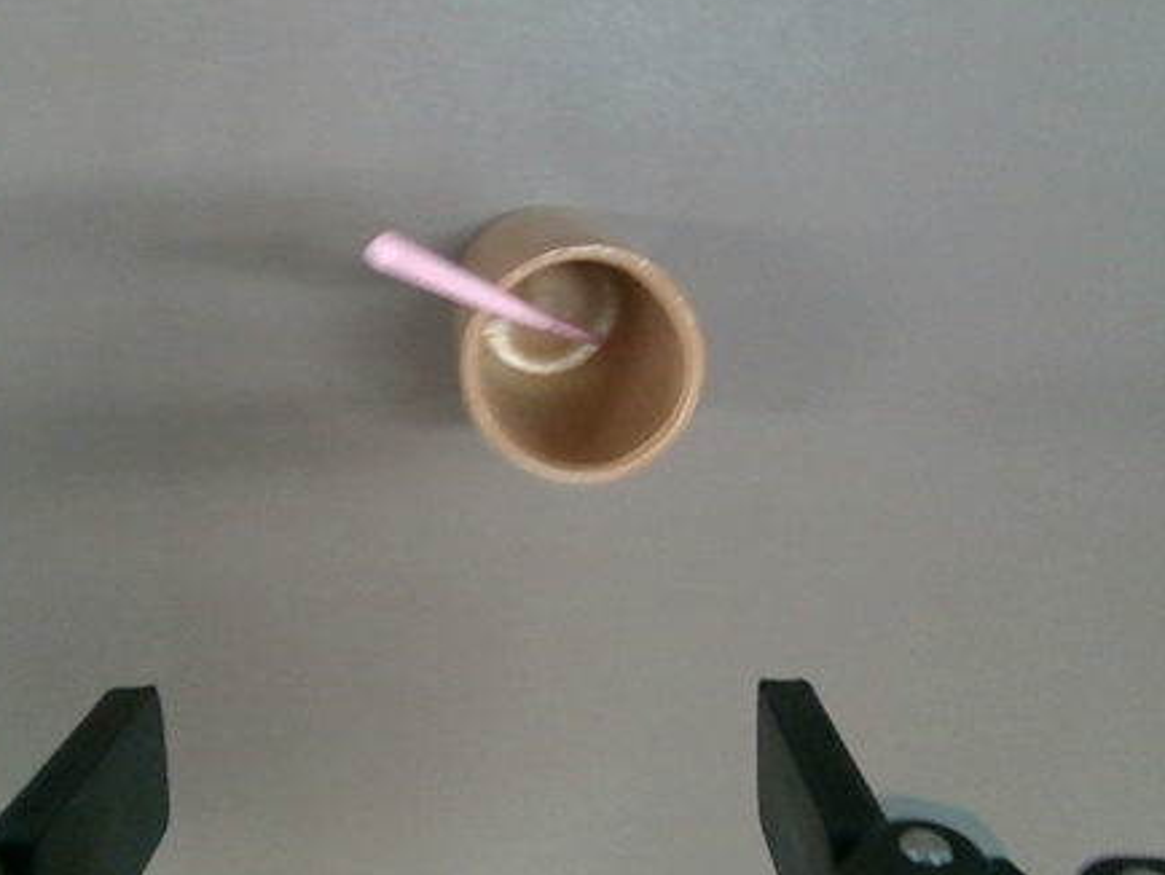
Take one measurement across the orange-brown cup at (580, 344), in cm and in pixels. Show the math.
Actual size ≈ 8.8 cm
Edges: (460, 344), (704, 344)
Size in pixels = 704 − 460 = 244 px
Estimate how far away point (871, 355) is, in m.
0.491
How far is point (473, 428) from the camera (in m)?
0.485
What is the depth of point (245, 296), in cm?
46.3
